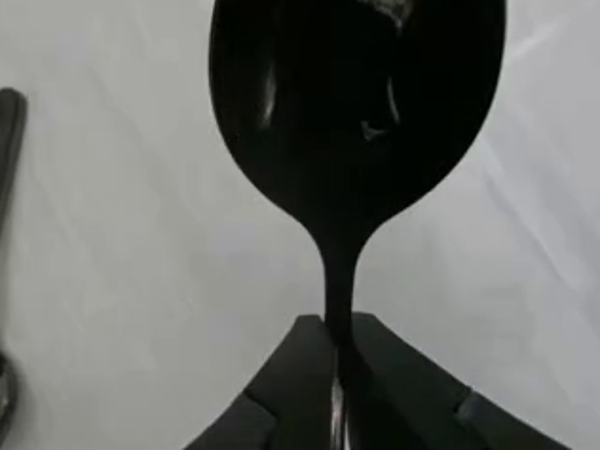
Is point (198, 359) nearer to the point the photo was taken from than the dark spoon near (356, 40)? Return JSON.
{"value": false}
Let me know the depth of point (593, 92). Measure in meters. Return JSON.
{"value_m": 0.24}
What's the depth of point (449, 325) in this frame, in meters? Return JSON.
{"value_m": 0.24}
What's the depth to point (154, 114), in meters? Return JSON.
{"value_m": 0.27}
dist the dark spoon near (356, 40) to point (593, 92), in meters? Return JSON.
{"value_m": 0.19}
